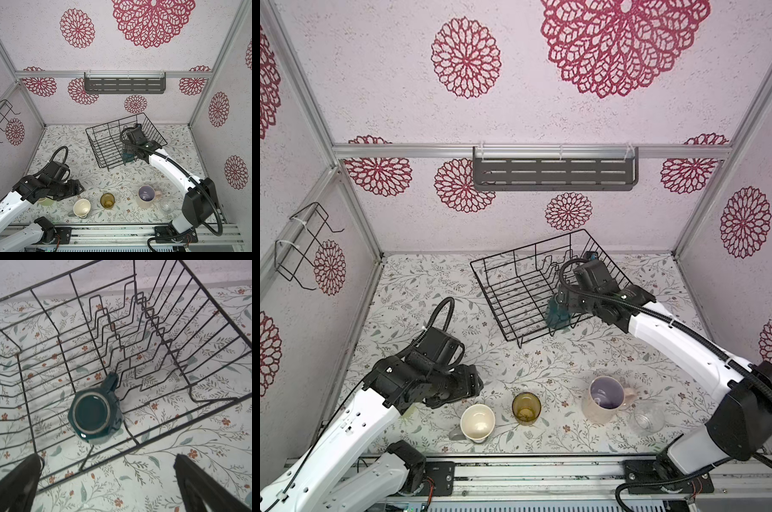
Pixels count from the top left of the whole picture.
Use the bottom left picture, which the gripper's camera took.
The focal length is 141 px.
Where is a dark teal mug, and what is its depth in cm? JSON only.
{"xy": [93, 417], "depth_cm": 17.2}
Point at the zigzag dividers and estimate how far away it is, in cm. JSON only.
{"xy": [121, 336], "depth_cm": 36.0}
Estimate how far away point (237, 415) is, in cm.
28.1
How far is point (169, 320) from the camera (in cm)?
36.0
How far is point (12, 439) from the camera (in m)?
0.31
